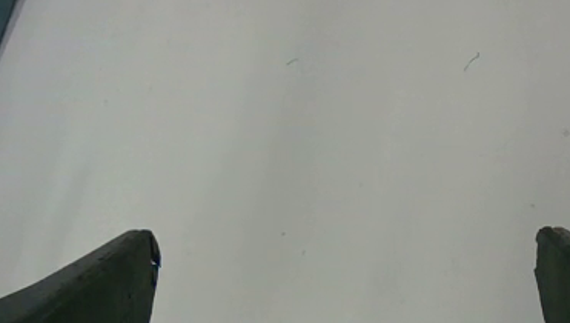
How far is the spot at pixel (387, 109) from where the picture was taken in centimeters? Around 45.1 centimeters.
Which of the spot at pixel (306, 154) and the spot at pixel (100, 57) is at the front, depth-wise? The spot at pixel (306, 154).
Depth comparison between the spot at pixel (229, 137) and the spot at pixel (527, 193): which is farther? The spot at pixel (229, 137).
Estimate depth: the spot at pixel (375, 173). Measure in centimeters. Around 43.4 centimeters.
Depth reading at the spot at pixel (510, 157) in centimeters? Around 40.0 centimeters.
